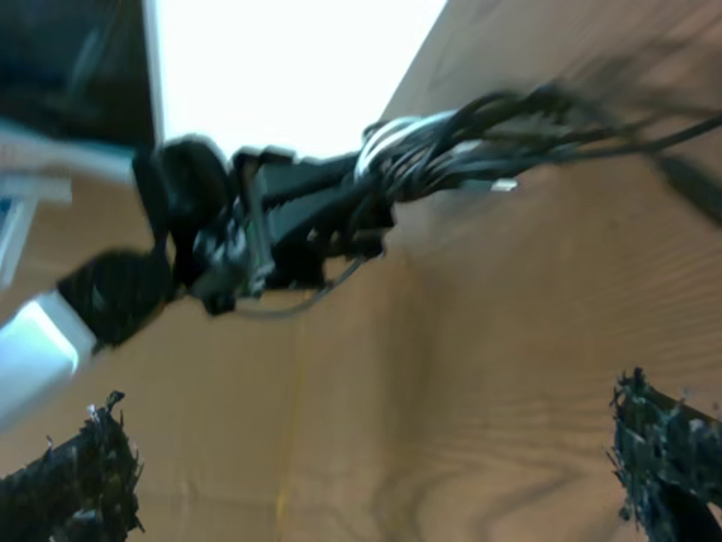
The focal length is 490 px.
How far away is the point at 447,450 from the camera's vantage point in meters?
0.372

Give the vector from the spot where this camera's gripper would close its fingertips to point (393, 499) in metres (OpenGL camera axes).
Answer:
(0.031, -0.174, -0.352)

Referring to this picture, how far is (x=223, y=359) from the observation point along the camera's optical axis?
970 millimetres

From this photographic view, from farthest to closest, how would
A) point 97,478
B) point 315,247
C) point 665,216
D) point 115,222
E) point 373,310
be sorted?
1. point 115,222
2. point 373,310
3. point 315,247
4. point 665,216
5. point 97,478

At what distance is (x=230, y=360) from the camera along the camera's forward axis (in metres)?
0.973

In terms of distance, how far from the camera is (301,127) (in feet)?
2.781

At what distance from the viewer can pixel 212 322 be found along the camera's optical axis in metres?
0.989

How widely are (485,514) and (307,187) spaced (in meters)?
0.235

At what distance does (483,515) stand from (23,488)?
303mm

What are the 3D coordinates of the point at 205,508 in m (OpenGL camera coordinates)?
(-0.281, -0.428, -0.875)

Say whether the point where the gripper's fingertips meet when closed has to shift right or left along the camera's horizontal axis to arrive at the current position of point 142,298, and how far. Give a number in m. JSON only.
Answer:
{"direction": "left", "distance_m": 0.152}

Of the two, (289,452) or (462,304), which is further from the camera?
(289,452)

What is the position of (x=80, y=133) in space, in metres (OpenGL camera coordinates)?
(-0.587, 0.288, -1.008)

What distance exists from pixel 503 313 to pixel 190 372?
2.498 ft

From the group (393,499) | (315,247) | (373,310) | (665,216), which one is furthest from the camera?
(373,310)

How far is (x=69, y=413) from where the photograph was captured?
2.792 ft

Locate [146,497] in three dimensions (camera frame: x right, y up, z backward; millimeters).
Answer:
(-377, -398, -850)

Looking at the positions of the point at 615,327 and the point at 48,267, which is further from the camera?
the point at 48,267

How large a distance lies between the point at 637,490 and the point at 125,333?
0.331m

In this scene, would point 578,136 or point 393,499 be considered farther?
point 393,499

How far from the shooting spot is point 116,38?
1.051 m

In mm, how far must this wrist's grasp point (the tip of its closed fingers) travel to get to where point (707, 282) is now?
179

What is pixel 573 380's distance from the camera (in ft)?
0.856

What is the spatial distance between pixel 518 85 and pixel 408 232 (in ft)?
0.672

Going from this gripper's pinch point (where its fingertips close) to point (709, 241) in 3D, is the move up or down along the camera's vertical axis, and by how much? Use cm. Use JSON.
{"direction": "up", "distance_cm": 4.7}

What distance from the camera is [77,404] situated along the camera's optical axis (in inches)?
33.85

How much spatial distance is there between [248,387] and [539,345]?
77.1cm
